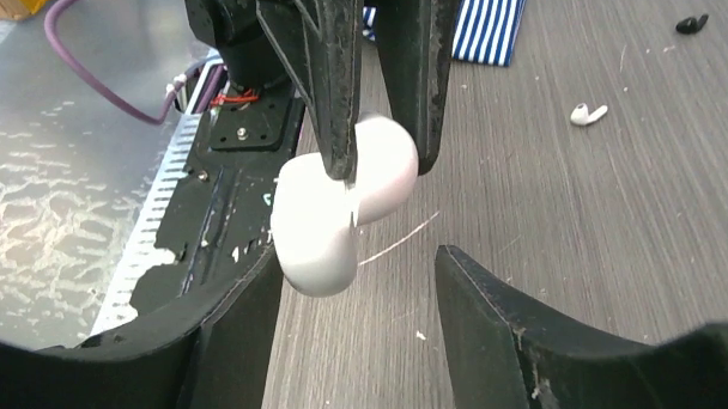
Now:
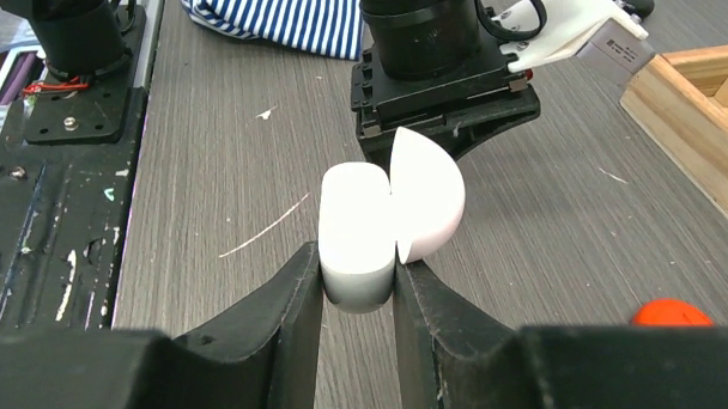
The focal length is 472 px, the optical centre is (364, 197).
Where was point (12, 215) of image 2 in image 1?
[197, 212]
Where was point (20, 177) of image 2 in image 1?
[204, 180]
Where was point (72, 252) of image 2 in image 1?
[236, 249]
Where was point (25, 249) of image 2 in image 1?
[204, 242]
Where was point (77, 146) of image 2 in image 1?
[246, 153]
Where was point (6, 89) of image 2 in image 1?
[201, 98]
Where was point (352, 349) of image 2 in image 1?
hidden
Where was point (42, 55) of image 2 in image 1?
[227, 69]
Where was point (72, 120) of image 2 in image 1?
[243, 130]
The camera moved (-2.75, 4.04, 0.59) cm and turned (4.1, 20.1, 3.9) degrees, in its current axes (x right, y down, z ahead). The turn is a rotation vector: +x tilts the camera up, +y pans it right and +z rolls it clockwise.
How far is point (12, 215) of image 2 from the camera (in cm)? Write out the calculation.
In image 1: (197, 212)
Lens distortion: small
Corrected for the turn = (197, 212) rotated by (-4.1, -20.1, -3.9) degrees = (-25, 274)
Shift in y = 274 - 215 = 59 px
Pixels from centre = 274 - 197 = 77 px
Depth = (focal length * move down - pixels from centre * move ahead) / shift = (472 * 4.04 - 77 * 0.59) / 59 = (1906.88 - 45.43) / 59 = 1861.45 / 59 = 31.6 cm
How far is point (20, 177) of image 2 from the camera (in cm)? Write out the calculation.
In image 1: (204, 180)
Lens distortion: small
Corrected for the turn = (204, 180) rotated by (-4.1, -20.1, -3.9) degrees = (-16, 234)
Shift in y = 234 - 177 = 57 px
Pixels from centre = 234 - 197 = 37 px
Depth = (focal length * move down - pixels from centre * move ahead) / shift = (472 * 4.04 - 37 * 0.59) / 57 = (1906.88 - 21.83) / 57 = 1885.05 / 57 = 33.1 cm
